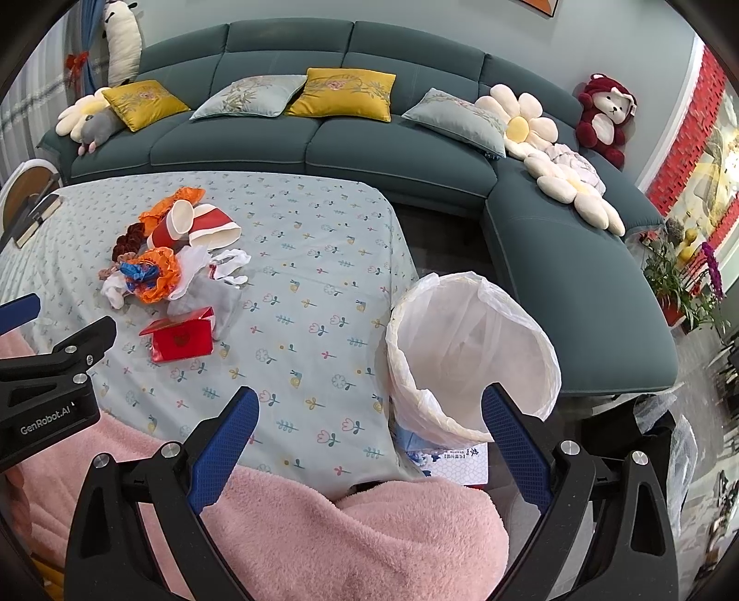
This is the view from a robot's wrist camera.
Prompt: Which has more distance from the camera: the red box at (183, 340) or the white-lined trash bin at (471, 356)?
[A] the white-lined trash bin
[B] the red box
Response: A

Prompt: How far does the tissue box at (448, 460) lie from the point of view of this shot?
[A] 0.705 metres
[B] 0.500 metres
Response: B

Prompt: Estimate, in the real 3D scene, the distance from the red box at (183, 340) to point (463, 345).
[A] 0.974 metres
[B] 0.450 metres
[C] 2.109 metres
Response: B

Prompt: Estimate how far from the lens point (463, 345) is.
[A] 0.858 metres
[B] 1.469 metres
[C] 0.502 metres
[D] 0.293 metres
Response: C

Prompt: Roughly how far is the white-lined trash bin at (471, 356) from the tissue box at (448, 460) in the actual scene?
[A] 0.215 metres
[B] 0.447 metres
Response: A

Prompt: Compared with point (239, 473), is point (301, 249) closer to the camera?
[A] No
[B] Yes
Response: A

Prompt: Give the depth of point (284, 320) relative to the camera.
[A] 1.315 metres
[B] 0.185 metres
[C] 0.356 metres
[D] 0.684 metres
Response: C

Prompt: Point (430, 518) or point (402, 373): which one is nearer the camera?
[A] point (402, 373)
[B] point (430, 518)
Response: B

